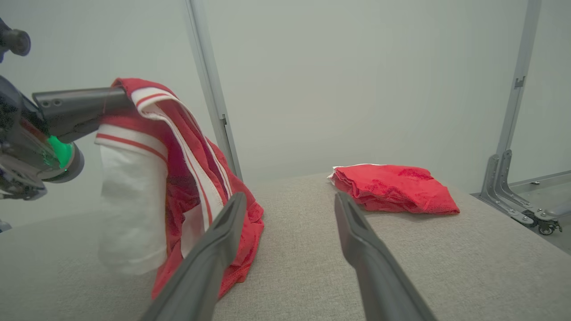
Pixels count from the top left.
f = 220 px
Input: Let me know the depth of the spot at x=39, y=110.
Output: Depth: 12.7 cm.
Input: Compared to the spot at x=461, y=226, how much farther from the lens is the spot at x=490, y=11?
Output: 32.9 cm, approximately.
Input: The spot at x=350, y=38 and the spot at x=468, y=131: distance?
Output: 53.7 cm
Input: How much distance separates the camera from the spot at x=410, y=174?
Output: 38.5 cm.
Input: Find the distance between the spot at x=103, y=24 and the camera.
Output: Approximately 61.3 cm.
